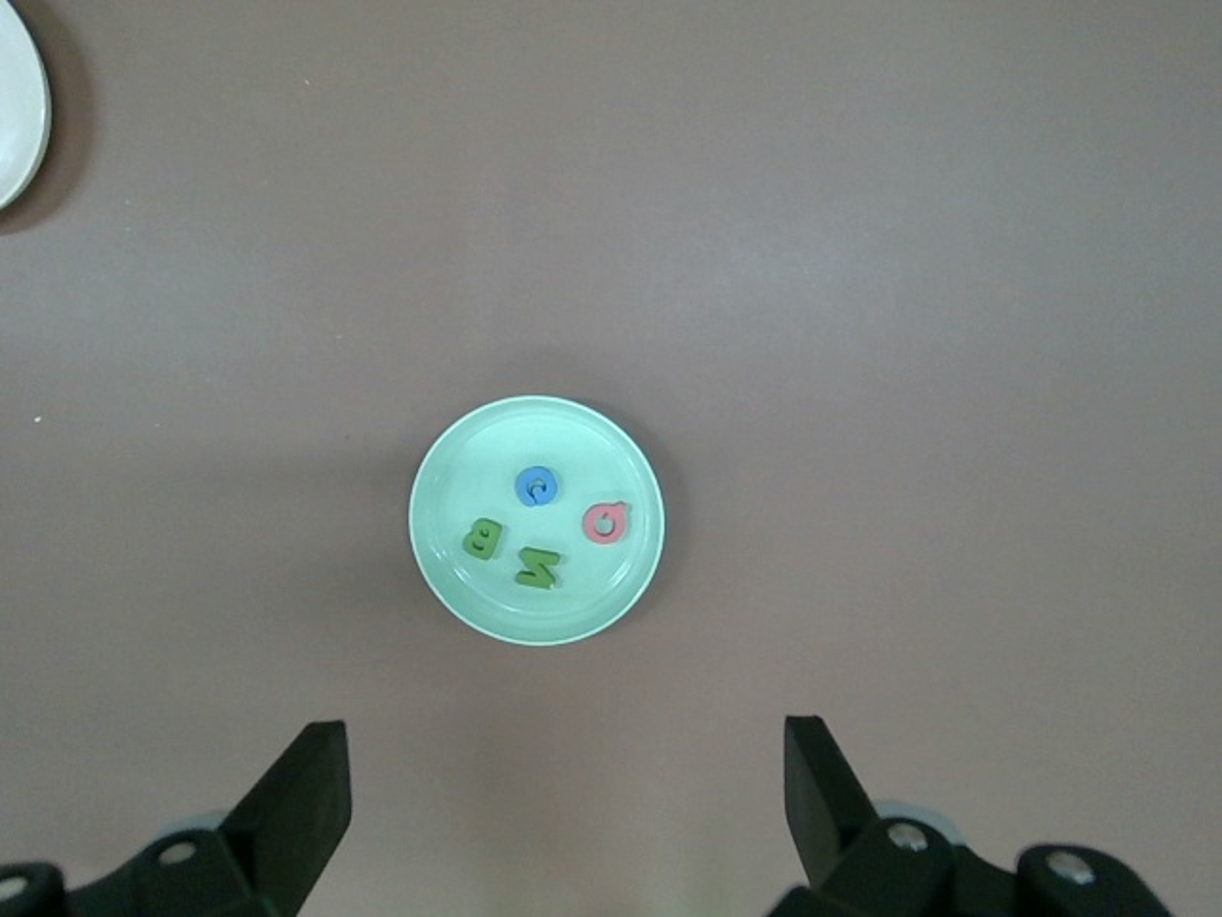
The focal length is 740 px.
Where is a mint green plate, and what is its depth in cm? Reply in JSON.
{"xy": [541, 558], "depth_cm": 59.6}
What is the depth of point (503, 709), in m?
0.626
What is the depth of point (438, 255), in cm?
57.3
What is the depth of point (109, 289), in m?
0.589
